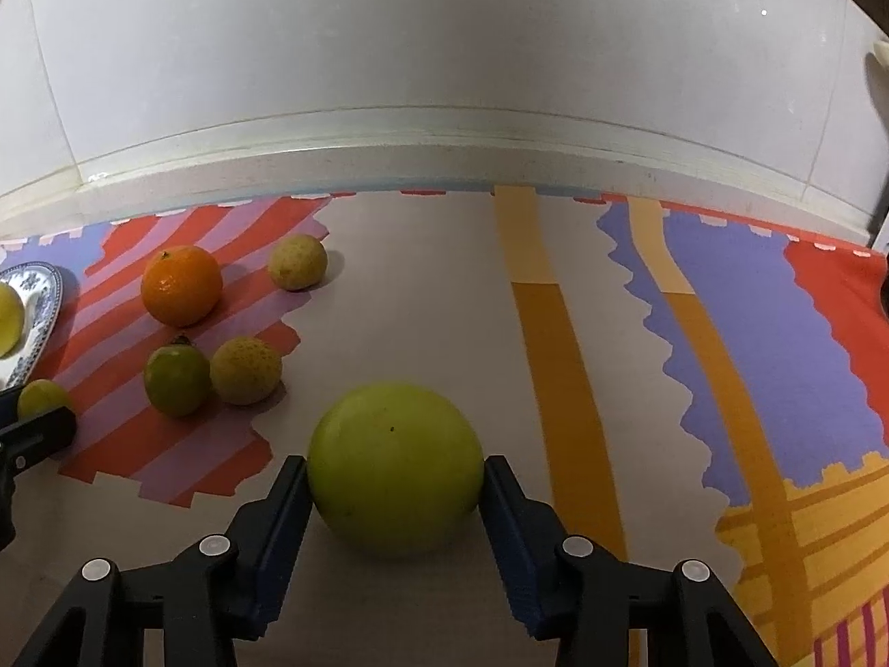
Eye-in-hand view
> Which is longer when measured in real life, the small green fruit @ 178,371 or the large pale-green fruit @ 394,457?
The large pale-green fruit
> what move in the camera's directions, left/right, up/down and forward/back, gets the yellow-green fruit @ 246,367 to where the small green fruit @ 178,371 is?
28 mm to the left, 1 mm down, 3 mm back
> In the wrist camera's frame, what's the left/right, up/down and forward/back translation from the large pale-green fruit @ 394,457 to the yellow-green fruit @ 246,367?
54 mm to the left, 19 mm up, 52 mm forward
